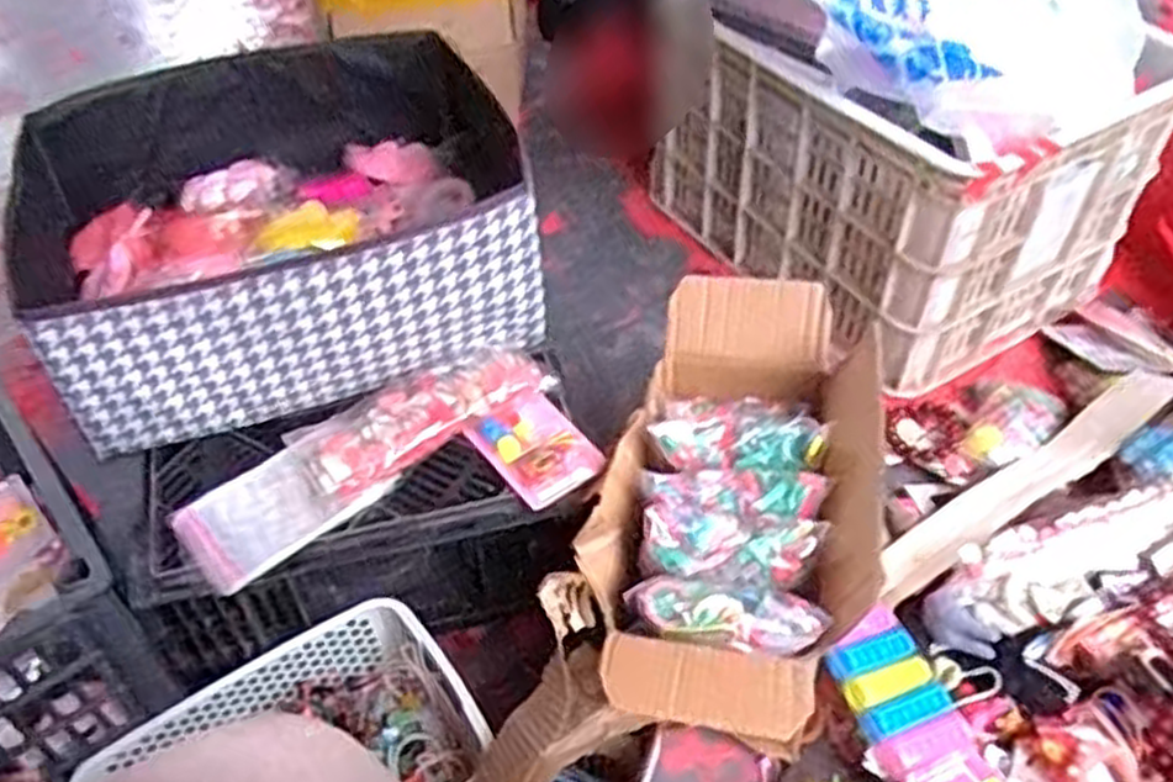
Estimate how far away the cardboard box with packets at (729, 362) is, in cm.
76.1
